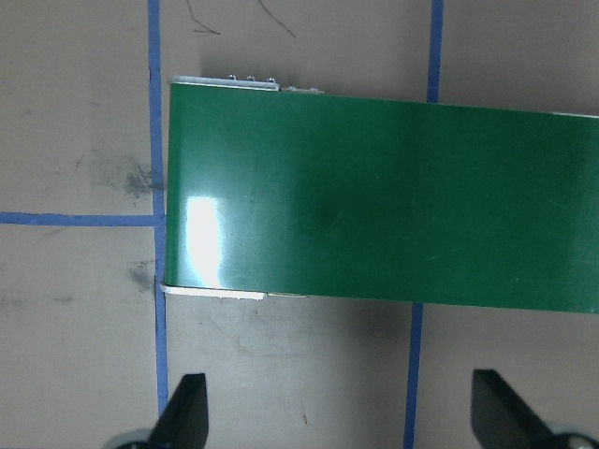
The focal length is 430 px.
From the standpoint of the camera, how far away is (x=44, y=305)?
1.335ft

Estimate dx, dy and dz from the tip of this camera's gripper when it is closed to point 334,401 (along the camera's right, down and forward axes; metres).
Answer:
(0.018, 0.115, 0.262)

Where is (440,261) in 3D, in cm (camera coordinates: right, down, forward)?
(10.4, 2.9, 32.9)

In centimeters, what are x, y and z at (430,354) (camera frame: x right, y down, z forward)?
(12.3, 12.6, 41.7)

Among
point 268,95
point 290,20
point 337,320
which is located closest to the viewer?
point 268,95

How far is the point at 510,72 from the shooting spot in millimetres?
380

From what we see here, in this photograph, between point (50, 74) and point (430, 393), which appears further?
point (430, 393)

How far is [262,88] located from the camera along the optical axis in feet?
1.028

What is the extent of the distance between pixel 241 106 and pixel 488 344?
1.039 ft

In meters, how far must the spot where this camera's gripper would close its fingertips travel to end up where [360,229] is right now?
0.178

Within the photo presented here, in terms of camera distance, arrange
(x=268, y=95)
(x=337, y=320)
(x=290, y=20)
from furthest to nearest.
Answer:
1. (x=337, y=320)
2. (x=290, y=20)
3. (x=268, y=95)

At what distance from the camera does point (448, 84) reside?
1.249ft

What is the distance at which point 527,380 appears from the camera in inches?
16.59

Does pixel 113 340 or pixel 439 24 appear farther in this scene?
pixel 113 340

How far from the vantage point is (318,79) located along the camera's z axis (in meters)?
0.379

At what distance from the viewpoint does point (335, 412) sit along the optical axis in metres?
0.424

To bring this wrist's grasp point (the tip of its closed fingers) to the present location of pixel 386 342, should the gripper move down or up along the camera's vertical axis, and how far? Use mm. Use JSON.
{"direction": "down", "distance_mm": 55}

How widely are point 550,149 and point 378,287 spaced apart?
0.165m

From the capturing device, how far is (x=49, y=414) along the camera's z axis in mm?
422

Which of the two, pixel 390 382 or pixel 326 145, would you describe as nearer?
pixel 326 145

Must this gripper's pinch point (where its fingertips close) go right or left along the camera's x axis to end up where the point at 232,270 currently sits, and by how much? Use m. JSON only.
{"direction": "left", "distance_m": 0.066}

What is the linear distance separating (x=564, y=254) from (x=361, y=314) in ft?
0.579

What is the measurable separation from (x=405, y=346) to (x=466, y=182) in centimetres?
17.5

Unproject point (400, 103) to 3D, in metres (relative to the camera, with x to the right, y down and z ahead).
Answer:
(0.070, -0.088, 0.315)

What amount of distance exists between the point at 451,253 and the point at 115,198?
0.294 meters

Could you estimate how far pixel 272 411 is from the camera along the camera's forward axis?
0.423 metres

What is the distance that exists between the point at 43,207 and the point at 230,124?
207 mm
